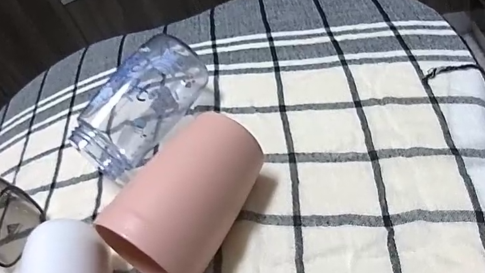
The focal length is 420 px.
Suppose a gust pushed the white cup at column 63, row 252 leftward in the camera's view. Would that bring it nearer to the pink cup at column 173, row 215 side to side?
no
To move the white cup at column 63, row 252 toward the middle of the image, do I slide it right or left?
right
